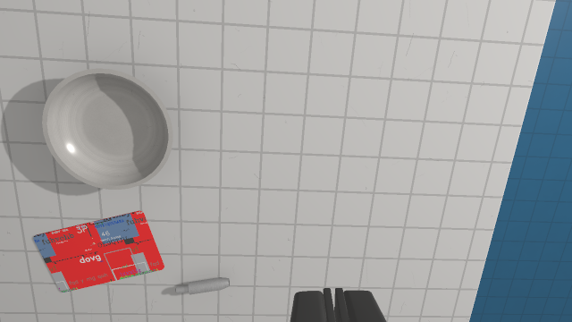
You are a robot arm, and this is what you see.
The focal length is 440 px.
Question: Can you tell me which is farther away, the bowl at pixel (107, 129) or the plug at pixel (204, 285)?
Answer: the plug

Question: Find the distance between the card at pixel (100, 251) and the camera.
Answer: 339 millimeters

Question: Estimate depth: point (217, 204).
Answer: 332 millimeters

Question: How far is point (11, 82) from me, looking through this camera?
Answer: 290 millimeters

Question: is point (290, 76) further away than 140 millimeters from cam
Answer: yes

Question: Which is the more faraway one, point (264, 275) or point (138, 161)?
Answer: point (264, 275)

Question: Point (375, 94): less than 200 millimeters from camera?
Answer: no

